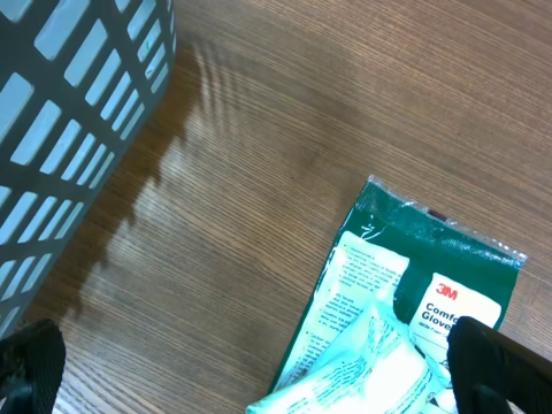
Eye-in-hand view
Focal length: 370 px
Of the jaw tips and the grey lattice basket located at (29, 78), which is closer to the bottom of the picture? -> the jaw tips
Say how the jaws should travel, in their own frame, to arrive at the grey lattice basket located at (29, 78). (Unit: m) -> 0.074 left, 0.057 up, 0.055 forward
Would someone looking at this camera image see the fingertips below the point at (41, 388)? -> no
